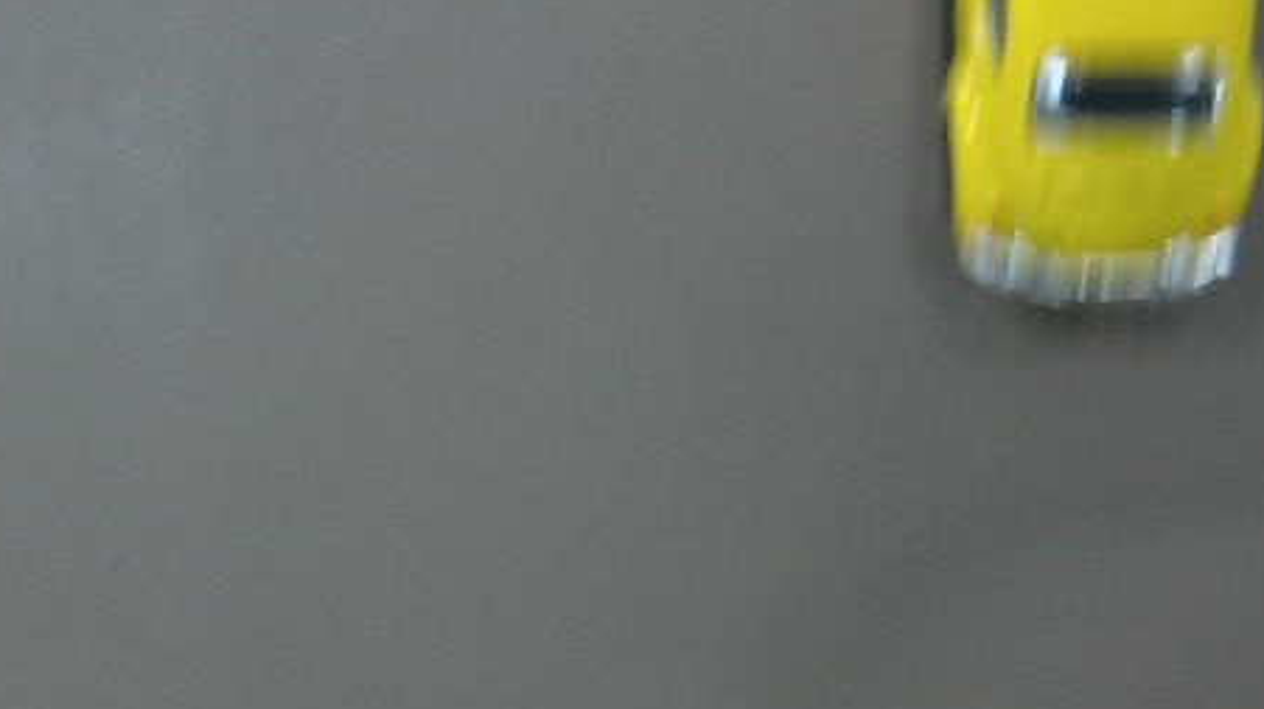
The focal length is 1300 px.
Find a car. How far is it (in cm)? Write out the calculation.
Position in the image: (1105, 82)
Opposite edges: (951, 59), (1254, 50)
Size in the image = √((1254 − 951)² + (59 − 50)²) = 303 px
Physical size ≈ 4.5 cm
Distance from the camera = focal length × physical size ÷ size in the image = 1300 × 4.5 ÷ 303 = 19.3 cm
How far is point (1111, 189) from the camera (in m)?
0.195
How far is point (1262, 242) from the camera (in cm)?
21.3
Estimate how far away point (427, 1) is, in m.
0.230
